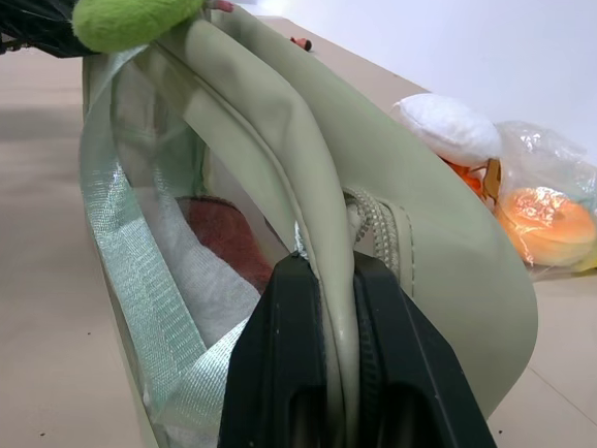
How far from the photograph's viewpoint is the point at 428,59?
0.675m

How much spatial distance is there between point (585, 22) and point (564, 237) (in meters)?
0.346

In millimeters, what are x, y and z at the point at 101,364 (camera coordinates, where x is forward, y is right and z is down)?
(201, -99, 71)

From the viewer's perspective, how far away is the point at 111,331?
21.7 centimetres

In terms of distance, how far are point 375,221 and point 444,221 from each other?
23mm

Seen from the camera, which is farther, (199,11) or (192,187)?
(192,187)

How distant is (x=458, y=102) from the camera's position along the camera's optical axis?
1.193 feet

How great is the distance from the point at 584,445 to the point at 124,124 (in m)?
0.289

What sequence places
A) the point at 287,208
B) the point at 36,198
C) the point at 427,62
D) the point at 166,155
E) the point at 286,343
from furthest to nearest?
the point at 427,62 → the point at 36,198 → the point at 166,155 → the point at 287,208 → the point at 286,343

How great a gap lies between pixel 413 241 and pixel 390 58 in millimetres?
708

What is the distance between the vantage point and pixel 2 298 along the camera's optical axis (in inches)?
8.64

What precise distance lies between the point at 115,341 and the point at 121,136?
0.110m

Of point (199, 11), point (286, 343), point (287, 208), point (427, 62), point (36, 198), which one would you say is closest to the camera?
point (286, 343)

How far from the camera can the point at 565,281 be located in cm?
34.2

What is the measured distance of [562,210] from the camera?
0.339 metres

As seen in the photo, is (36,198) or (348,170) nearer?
(348,170)

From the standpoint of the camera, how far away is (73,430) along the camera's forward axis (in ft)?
0.576

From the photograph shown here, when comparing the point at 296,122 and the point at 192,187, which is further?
the point at 192,187

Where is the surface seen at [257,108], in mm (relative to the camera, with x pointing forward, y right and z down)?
(110, -11, -31)

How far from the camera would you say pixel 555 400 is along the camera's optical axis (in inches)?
9.71

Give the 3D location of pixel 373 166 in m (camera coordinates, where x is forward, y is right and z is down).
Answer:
(0.118, 0.021, -0.017)

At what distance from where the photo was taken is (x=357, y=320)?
0.230 ft

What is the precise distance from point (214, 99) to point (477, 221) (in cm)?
8.5
